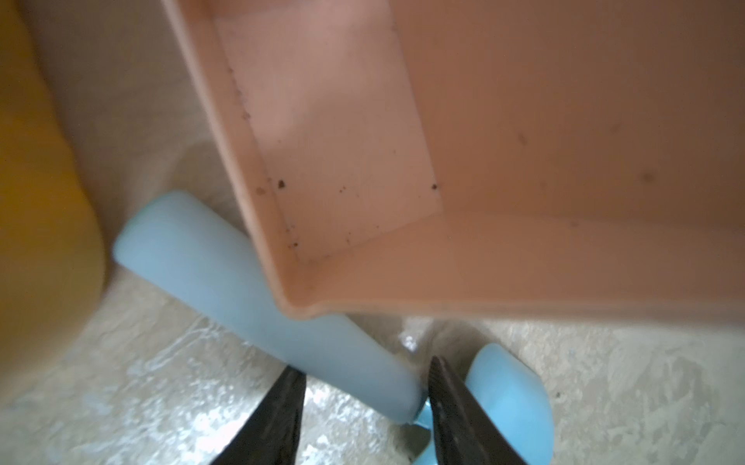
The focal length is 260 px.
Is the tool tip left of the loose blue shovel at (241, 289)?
no

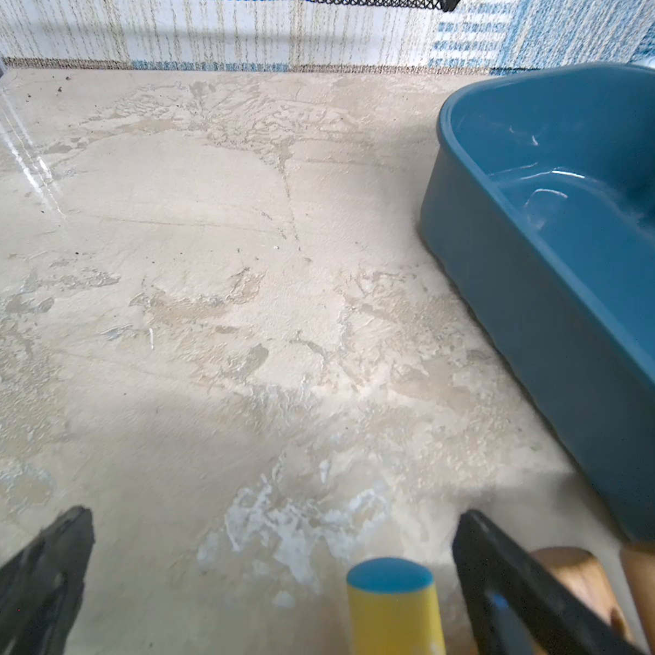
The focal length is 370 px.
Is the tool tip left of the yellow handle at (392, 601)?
yes

